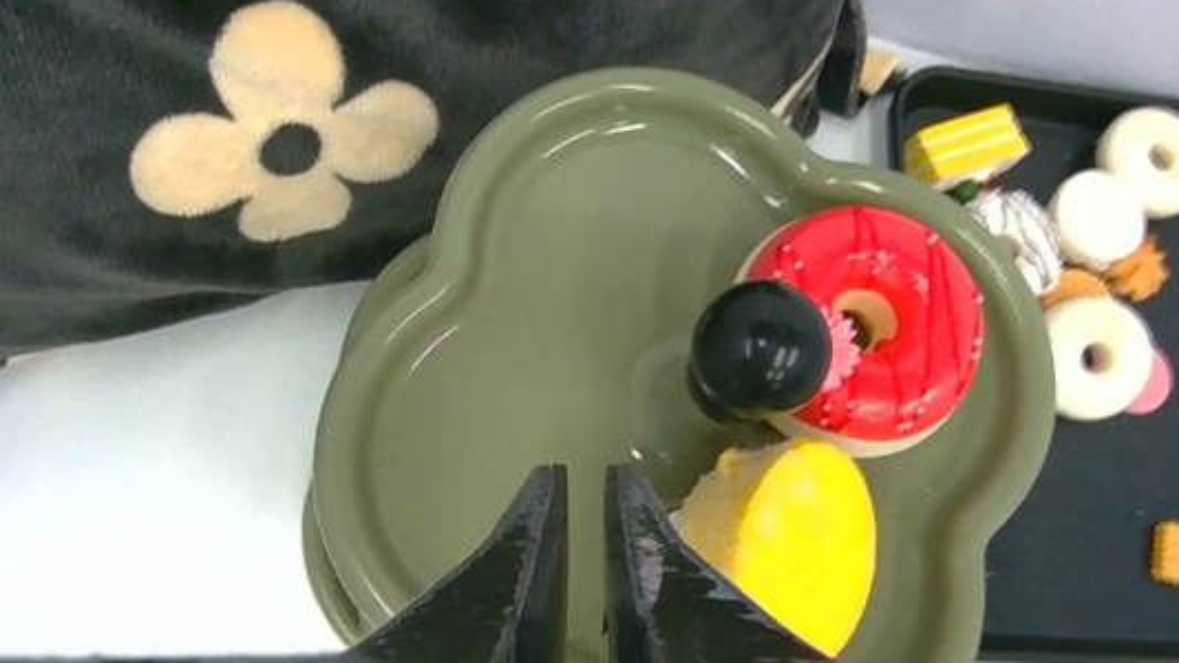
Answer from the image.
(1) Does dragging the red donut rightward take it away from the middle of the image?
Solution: Yes.
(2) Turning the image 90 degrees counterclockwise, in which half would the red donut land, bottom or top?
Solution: Top.
